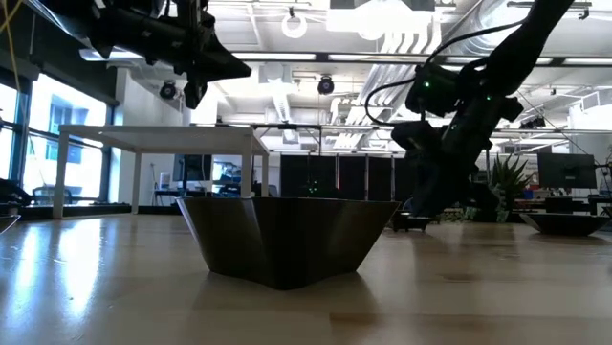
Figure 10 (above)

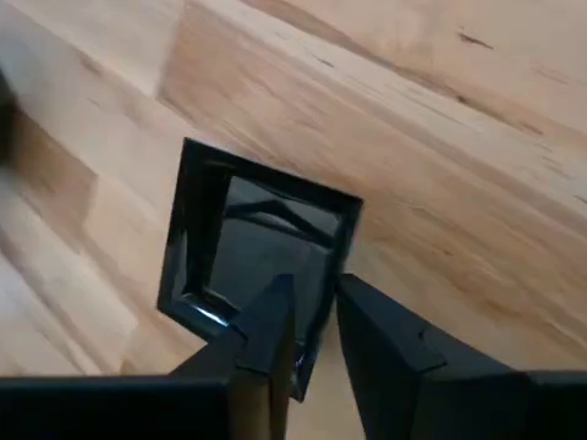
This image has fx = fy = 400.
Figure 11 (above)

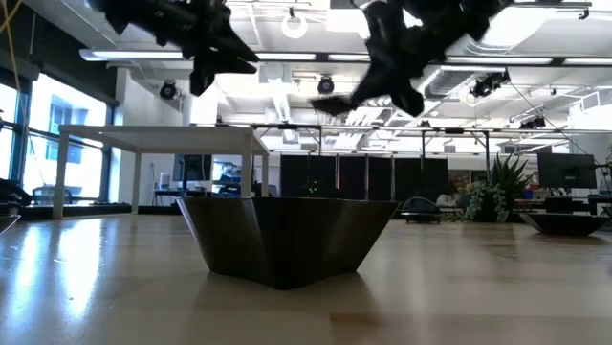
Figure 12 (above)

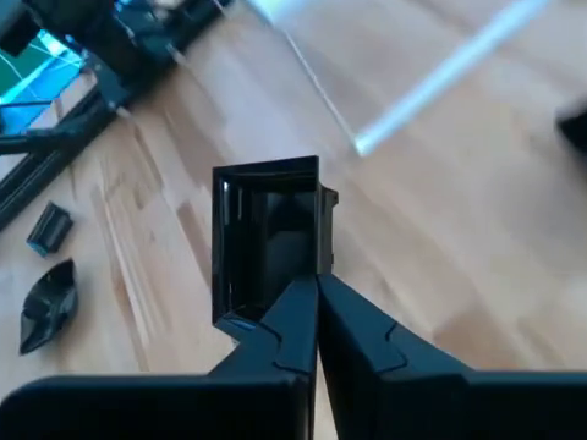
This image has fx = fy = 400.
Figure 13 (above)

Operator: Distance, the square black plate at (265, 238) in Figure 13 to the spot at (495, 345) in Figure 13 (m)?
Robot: 0.179 m
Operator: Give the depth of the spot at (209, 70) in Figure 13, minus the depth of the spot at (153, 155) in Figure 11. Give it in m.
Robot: 0.331 m
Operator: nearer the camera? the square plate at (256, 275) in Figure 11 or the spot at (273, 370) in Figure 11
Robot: The spot at (273, 370) in Figure 11
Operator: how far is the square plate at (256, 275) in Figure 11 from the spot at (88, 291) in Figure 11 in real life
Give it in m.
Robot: 0.106 m
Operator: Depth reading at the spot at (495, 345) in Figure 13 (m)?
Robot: 0.242 m
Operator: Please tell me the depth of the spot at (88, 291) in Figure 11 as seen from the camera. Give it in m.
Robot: 0.188 m
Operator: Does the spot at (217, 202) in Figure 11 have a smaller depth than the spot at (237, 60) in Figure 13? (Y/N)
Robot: Y
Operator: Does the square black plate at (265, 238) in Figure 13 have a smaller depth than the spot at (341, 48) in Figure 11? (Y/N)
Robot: N
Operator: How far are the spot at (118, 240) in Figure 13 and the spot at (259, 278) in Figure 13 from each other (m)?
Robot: 0.357 m
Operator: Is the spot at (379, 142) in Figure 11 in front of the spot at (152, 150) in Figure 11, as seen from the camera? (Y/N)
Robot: Y
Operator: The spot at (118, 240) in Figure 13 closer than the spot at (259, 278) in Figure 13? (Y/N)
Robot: N
